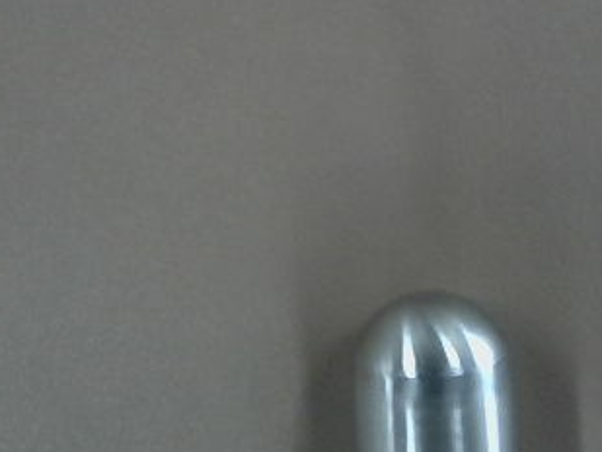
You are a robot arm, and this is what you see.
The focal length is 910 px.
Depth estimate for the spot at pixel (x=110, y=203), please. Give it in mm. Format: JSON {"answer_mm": 153}
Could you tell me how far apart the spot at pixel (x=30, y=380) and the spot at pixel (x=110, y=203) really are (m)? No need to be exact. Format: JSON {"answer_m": 0.03}
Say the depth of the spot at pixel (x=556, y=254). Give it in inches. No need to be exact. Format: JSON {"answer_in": 6}
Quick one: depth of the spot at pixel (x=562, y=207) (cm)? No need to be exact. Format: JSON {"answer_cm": 15}
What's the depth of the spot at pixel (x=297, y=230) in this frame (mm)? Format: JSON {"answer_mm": 152}
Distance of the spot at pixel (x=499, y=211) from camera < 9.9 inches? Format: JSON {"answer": true}
